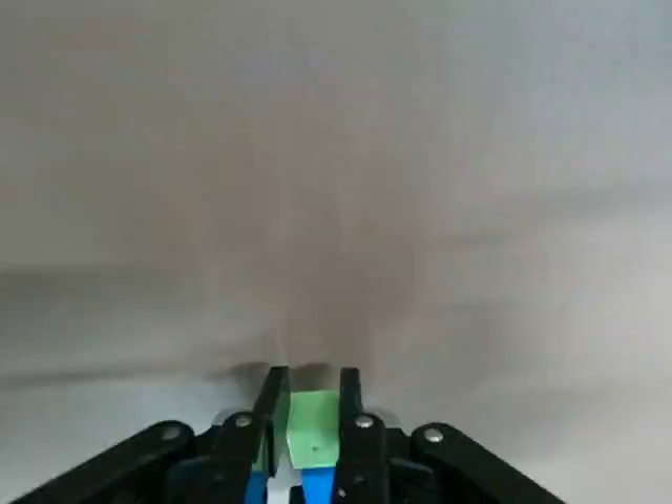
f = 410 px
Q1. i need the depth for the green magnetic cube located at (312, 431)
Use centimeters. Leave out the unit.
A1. 13.8

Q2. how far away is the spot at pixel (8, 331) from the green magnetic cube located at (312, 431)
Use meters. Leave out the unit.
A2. 0.126

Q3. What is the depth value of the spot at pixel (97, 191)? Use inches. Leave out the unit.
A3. 5.6

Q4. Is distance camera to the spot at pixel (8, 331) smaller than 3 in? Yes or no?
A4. no

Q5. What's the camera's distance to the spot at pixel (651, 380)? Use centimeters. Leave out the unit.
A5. 17.9

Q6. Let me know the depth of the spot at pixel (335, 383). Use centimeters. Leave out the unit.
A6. 17.1

